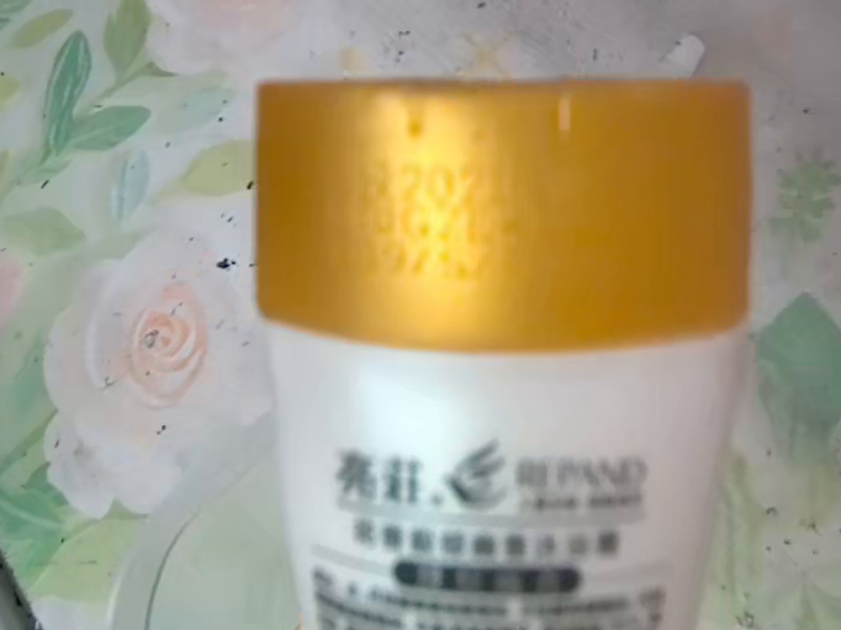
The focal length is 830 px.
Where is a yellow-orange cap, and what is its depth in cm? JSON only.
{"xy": [463, 215], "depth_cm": 6.0}
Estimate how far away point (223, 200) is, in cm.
35.1
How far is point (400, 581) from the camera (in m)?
0.064
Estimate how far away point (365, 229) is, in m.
0.061
